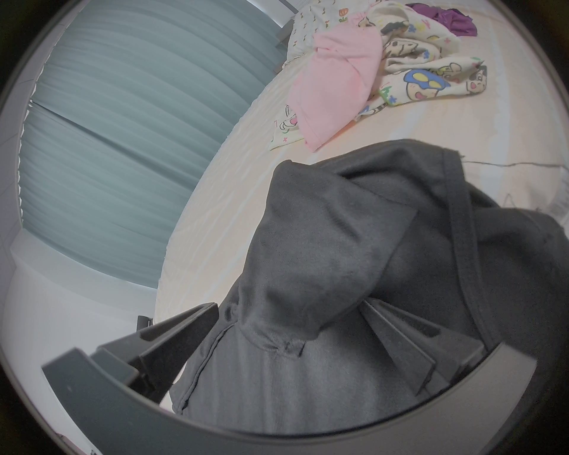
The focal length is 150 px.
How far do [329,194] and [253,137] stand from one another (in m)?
0.37

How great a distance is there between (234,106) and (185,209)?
0.91 metres

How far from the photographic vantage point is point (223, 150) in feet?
2.32

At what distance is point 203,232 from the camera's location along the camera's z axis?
0.37m

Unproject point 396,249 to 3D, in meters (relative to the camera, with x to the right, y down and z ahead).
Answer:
(0.058, 0.011, 0.068)

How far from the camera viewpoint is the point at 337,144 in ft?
0.47

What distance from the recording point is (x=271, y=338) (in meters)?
0.10

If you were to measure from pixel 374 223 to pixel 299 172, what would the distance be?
0.07 m

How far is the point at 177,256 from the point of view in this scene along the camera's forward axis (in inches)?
22.42

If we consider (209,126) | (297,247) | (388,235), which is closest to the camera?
(388,235)

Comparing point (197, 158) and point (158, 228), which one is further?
point (158, 228)

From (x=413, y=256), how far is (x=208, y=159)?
148.5cm

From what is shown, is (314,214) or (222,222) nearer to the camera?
(314,214)

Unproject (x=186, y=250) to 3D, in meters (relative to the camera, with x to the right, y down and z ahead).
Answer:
(-0.317, 0.075, 0.449)

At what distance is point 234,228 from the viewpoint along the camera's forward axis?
23.6cm

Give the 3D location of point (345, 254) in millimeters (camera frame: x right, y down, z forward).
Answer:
(35, 15, 83)

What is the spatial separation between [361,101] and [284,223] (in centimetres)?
13.9

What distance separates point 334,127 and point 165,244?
2.02 meters

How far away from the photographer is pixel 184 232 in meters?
0.62

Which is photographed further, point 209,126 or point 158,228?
point 158,228

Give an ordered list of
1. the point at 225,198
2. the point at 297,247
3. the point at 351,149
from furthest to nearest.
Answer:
1. the point at 225,198
2. the point at 351,149
3. the point at 297,247

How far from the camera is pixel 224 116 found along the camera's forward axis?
1036 mm

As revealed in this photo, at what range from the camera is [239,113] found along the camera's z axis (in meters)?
1.07
